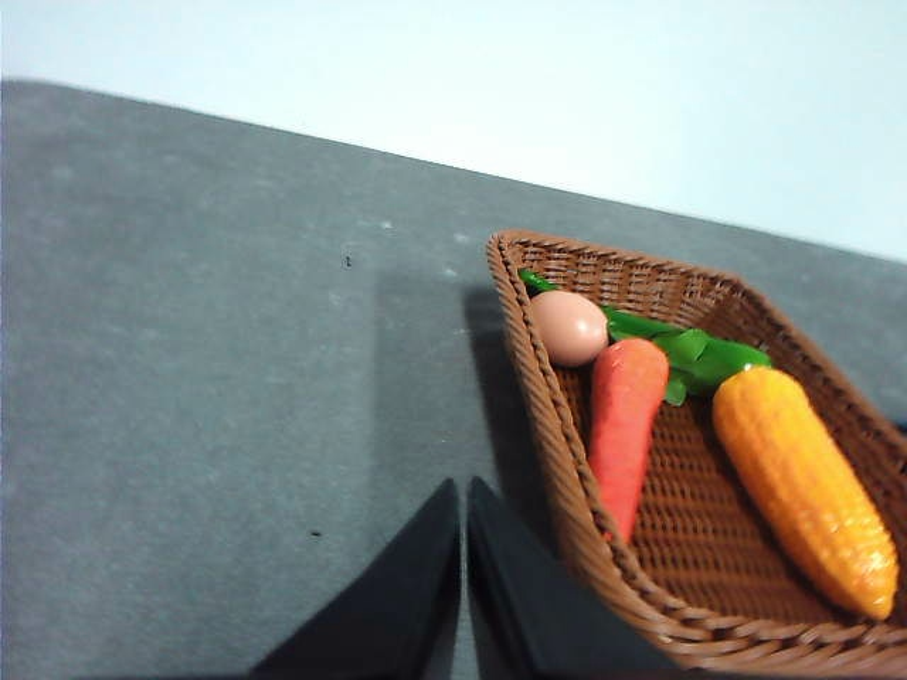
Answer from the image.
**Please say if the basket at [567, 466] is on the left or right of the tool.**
right

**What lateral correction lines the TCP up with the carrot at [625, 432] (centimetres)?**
7.5 to the right

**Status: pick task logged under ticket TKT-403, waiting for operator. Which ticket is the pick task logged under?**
TKT-403

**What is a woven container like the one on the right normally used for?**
It is normally used for holding or carrying things such as food.

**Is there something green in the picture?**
Yes, there is something green near the egg-shaped object.

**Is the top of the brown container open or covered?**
Open

